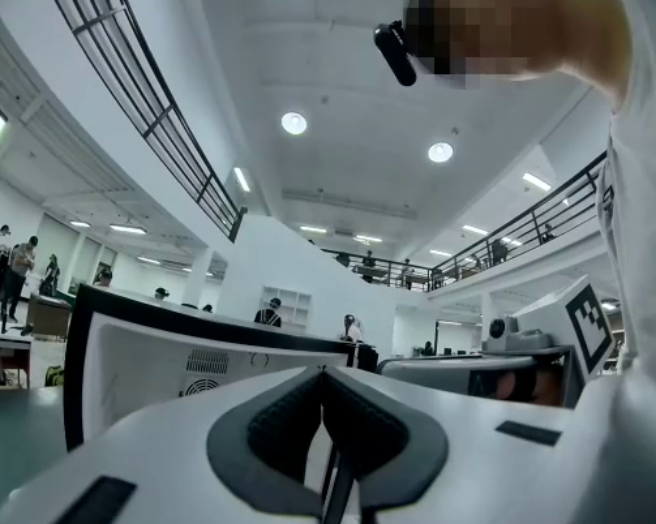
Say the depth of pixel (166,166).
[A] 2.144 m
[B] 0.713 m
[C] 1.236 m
A
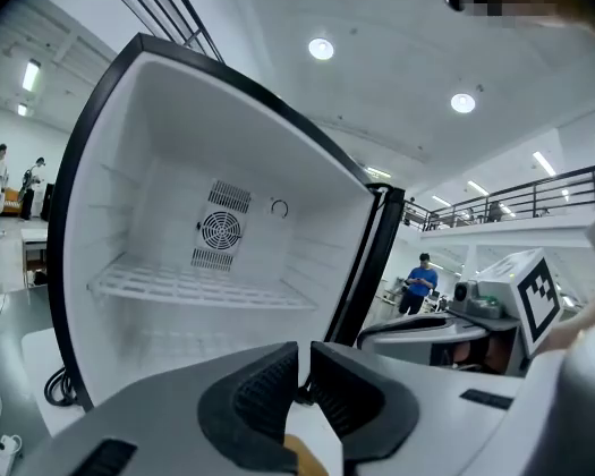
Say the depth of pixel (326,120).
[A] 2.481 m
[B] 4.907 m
B
